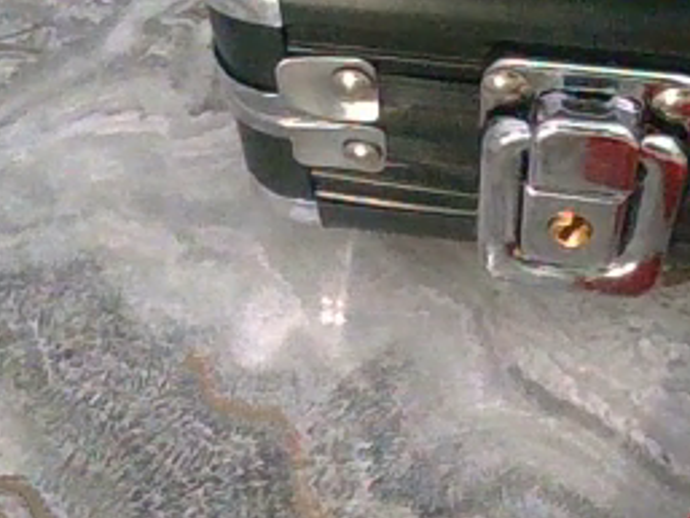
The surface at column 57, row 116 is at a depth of 0.203 meters.
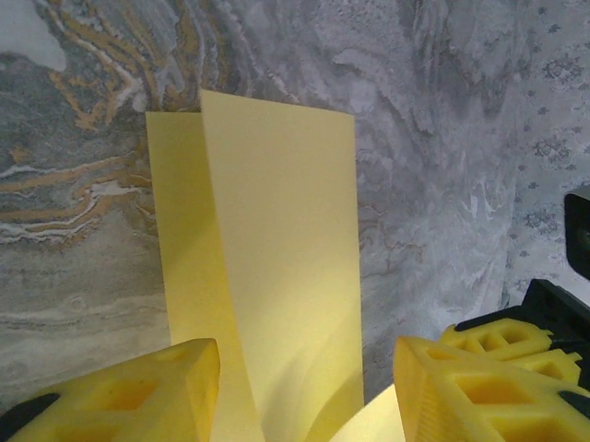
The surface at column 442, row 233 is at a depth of 0.284 meters.
